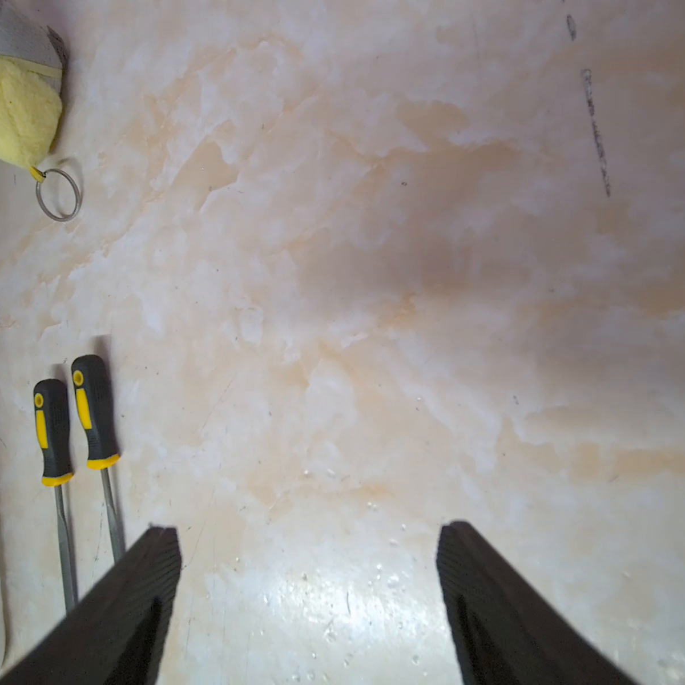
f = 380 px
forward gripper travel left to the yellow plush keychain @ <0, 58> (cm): 18.0
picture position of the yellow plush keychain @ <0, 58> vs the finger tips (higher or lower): higher
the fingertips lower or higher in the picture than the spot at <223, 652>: higher
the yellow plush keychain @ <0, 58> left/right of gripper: left
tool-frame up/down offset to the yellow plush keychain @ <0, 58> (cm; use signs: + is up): 12.1
